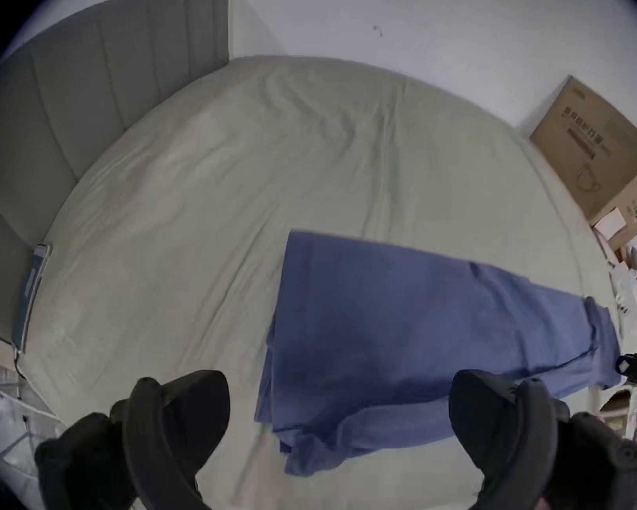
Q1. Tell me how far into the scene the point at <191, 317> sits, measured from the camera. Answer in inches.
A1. 6.4 inches

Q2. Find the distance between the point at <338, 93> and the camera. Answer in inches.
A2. 16.6 inches

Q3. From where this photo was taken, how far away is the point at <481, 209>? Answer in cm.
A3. 26.9 centimeters

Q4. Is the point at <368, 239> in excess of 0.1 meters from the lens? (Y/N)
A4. Y

